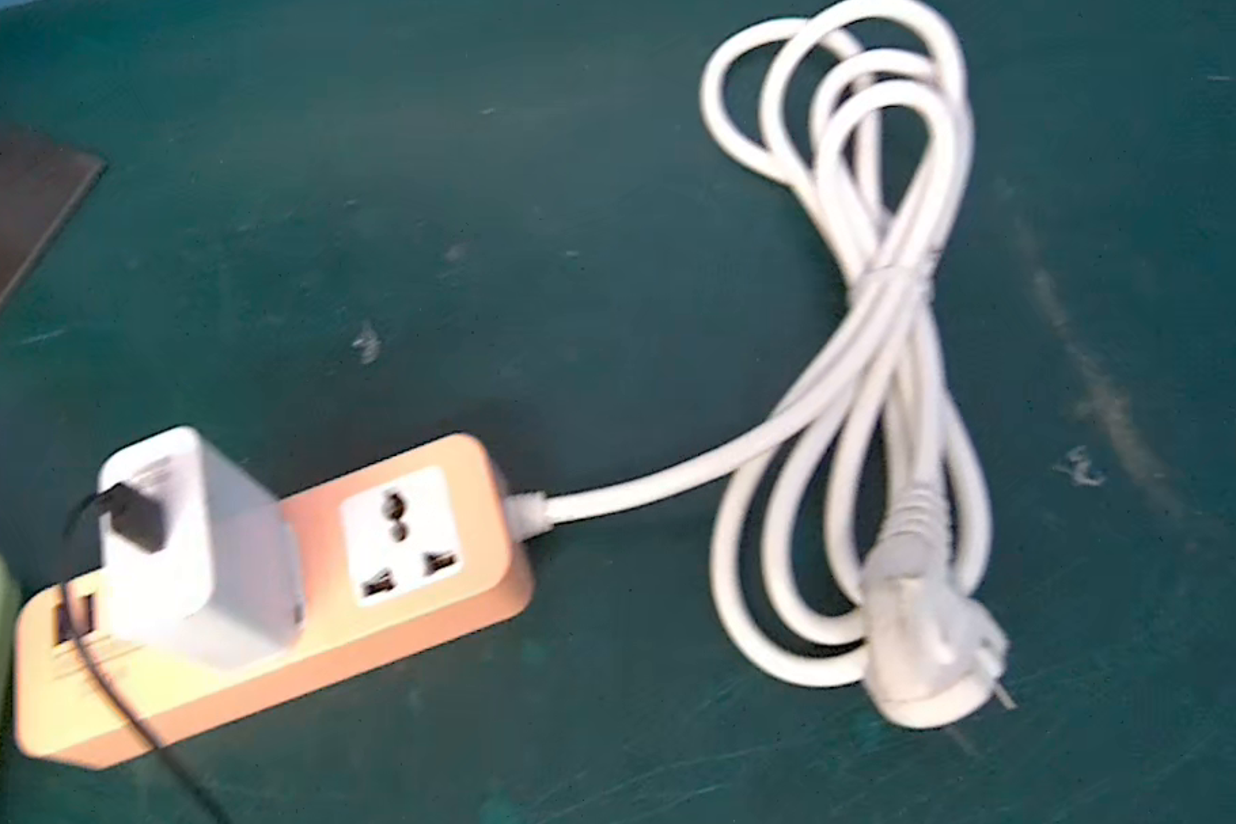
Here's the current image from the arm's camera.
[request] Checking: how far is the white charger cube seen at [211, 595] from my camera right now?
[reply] The white charger cube seen at [211, 595] sits about 23.3 cm away.
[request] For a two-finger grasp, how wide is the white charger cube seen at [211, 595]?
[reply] Best guess: 5.6 cm.
